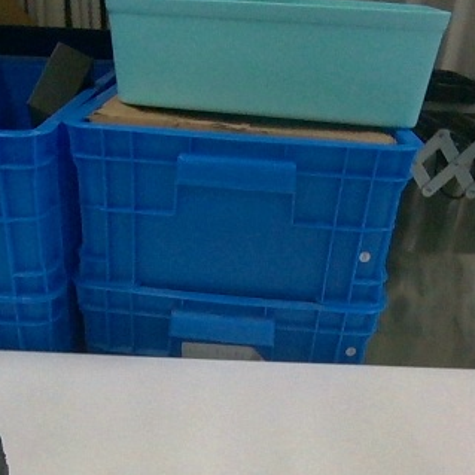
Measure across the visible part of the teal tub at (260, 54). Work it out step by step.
Physical size ≈ 30.1 cm
Edges: (111, 42), (432, 68)
Apparent size = √((432 - 111)² + (68 - 42)²) = 322 px
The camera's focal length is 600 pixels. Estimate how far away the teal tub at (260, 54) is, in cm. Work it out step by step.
Distance from the camera = focal length · physical size / apparent size = 600 · 30.1 / 322 = 56.1 cm
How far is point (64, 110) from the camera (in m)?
0.564
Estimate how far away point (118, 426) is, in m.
0.496
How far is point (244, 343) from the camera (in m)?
0.605
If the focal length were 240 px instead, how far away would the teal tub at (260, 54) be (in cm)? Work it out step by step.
Distance from the camera = focal length · physical size / apparent size = 240 · 30.1 / 322 = 22.4 cm
